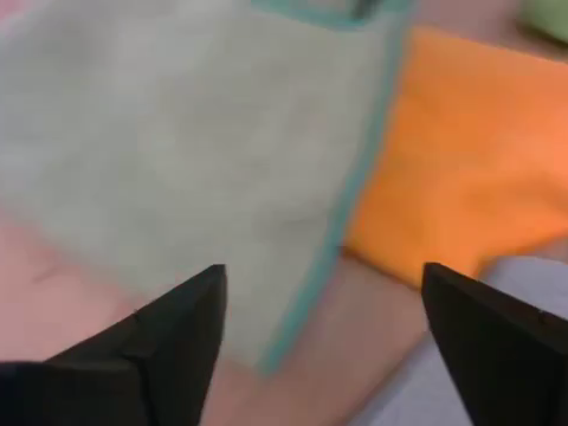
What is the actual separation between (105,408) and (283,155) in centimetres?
17.0

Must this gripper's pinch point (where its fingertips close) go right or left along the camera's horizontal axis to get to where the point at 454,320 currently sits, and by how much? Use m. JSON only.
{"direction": "right", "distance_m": 0.027}

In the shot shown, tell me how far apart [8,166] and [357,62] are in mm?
201

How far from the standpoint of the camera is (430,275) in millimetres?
101

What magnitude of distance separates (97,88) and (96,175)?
5.6 centimetres

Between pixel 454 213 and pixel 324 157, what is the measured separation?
7.4 centimetres

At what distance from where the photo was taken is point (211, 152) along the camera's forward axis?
8.11 inches

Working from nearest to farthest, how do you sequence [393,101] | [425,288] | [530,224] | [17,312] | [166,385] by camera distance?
[166,385] < [425,288] < [17,312] < [530,224] < [393,101]

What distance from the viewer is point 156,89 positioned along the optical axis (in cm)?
21.9

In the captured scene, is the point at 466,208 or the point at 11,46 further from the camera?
the point at 11,46

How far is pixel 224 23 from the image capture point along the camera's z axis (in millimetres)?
241

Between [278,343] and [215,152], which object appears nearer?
[278,343]

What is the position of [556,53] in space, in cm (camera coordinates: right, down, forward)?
(18.3, -10.7, 25.1)

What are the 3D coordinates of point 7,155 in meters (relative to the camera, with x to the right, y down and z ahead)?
(-0.142, -0.029, 0.198)

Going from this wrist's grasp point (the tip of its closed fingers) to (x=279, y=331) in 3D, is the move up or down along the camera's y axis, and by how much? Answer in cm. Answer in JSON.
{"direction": "down", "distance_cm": 3.4}

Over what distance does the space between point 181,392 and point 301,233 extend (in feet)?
0.41

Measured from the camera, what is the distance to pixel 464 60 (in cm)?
22.4

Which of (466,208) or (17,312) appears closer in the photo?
(17,312)

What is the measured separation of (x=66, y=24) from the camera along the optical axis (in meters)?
0.23

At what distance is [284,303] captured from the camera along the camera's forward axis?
0.18 m

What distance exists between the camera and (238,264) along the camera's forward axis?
0.604 ft

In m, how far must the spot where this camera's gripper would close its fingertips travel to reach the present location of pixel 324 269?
0.08

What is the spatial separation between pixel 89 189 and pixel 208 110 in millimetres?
75

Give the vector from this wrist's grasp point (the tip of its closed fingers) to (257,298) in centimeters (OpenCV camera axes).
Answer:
(-2.5, 2.0, 6.9)

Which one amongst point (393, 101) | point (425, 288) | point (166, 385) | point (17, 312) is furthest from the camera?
point (393, 101)

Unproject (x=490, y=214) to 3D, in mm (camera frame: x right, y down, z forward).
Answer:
(106, 1, 193)

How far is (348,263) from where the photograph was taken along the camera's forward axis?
187mm
